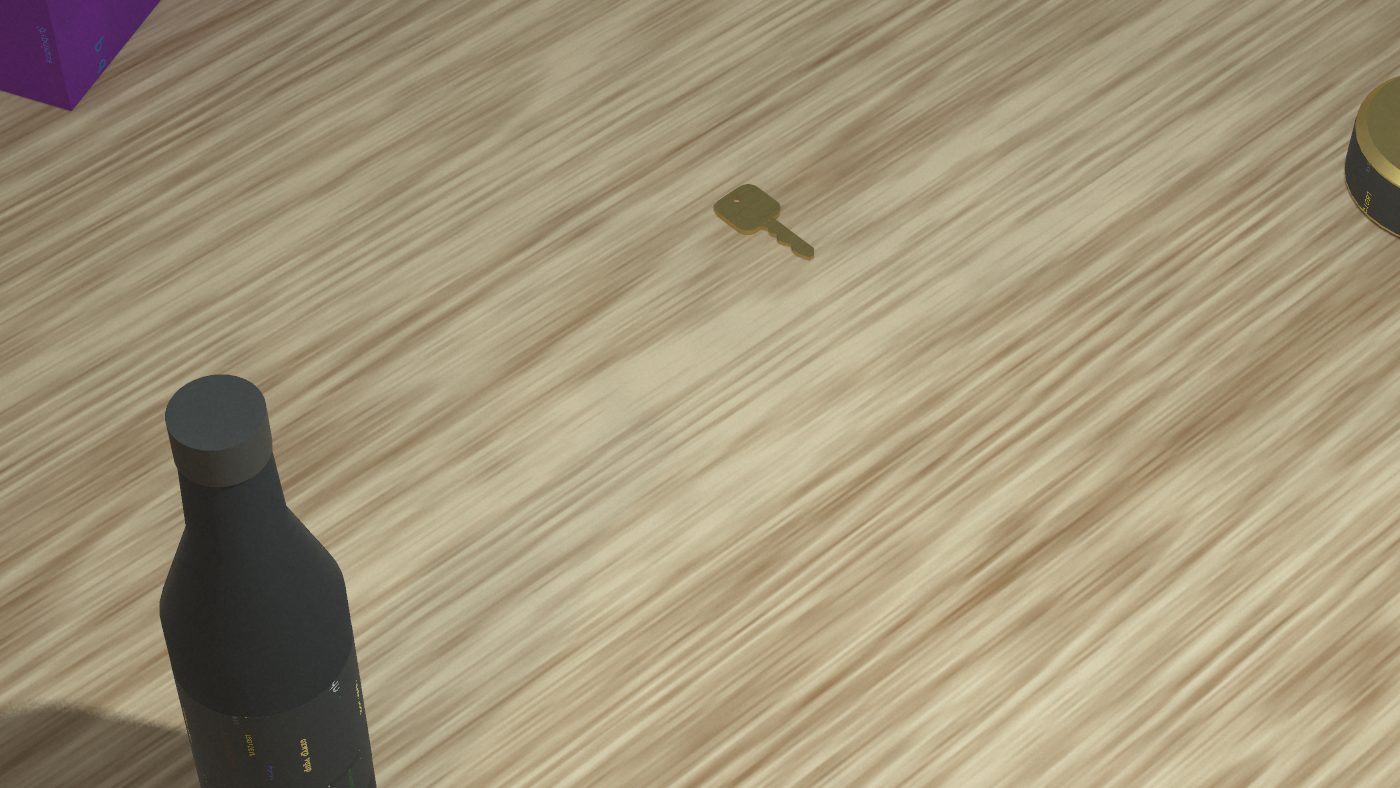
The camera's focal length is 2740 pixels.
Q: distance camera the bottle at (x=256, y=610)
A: The distance between the lens and the bottle at (x=256, y=610) is 853 mm.
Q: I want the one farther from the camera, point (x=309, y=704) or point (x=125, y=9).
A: Checking point (x=309, y=704) against point (x=125, y=9), the farther from the camera turns out to be point (x=125, y=9).
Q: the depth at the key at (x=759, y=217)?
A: The z-distance from the camera to the key at (x=759, y=217) is 1189 mm.
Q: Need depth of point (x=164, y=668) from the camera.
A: From where the picture was taken, point (x=164, y=668) is about 1034 mm away.
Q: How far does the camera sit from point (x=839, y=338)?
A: The camera is separated from point (x=839, y=338) by 1146 mm.
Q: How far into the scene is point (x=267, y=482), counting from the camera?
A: The camera is separated from point (x=267, y=482) by 829 mm.
